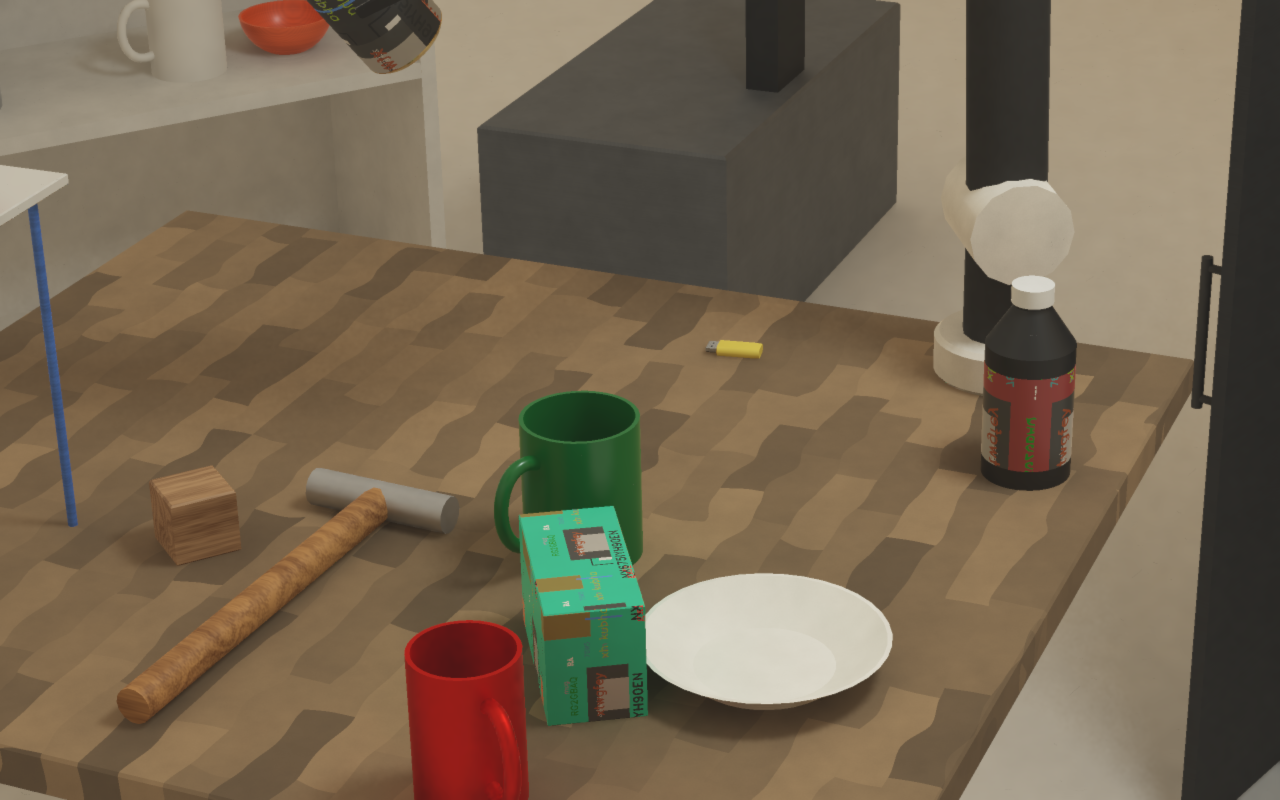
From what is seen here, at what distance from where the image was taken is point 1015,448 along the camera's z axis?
192.6cm

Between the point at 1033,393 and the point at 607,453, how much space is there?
1.042 ft

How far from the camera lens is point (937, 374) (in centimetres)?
210.7

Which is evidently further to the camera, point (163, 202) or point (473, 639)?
point (163, 202)

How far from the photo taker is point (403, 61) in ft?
6.291

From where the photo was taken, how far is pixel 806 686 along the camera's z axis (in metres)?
1.698

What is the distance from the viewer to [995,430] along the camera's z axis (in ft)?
6.334

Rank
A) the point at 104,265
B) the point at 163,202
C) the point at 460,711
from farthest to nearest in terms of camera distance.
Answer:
the point at 163,202 → the point at 104,265 → the point at 460,711

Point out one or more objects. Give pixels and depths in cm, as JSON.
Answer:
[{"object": "cube", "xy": [195, 515], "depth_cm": 185.5}, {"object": "box", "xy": [583, 616], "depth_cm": 164.1}]

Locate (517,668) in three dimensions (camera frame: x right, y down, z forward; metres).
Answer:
(-0.070, 0.153, 1.552)

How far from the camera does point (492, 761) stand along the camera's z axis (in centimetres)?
155.8

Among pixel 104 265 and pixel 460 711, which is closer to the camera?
pixel 460 711

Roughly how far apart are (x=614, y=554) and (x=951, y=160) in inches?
113.46

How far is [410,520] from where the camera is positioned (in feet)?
6.222

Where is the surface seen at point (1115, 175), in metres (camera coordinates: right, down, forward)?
(0.772, -0.365, 4.414)

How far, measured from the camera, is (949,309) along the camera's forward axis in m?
3.942

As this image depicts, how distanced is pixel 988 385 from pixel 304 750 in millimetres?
572

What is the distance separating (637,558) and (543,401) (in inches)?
4.92
